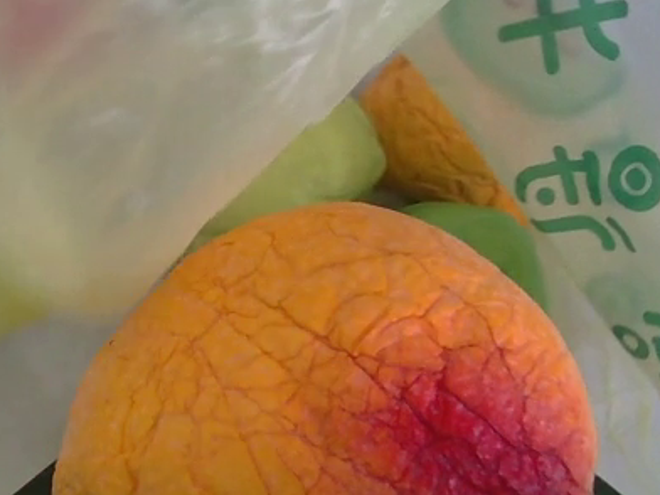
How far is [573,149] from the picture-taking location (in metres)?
0.137

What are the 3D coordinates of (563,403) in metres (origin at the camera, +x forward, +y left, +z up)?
(0.074, -0.026, -0.017)

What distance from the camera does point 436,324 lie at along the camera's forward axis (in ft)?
0.239

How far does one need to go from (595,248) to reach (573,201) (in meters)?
0.012

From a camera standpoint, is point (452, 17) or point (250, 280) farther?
point (452, 17)

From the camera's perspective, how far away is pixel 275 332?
0.235 ft

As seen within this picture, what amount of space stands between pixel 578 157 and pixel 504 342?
7.7 cm

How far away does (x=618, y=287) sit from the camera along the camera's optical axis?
0.147 meters

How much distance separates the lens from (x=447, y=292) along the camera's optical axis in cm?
7.6

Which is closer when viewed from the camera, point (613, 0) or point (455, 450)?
point (455, 450)

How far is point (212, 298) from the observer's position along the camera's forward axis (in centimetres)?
7.6

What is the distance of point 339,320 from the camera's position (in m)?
0.072

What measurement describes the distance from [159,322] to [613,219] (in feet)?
0.335

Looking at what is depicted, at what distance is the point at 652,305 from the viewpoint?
0.143 metres

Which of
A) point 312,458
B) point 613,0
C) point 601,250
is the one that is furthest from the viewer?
point 601,250

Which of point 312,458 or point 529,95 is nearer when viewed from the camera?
point 312,458

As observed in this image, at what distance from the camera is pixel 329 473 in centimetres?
6.4

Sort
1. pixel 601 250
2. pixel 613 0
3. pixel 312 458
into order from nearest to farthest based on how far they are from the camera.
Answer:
1. pixel 312 458
2. pixel 613 0
3. pixel 601 250

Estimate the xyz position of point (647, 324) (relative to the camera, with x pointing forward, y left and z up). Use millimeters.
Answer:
(147, -69, -17)

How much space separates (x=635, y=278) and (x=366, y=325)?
0.308 feet

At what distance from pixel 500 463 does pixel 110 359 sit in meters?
0.044

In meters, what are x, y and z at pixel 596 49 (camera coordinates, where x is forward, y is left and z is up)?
(0.125, -0.050, 0.037)
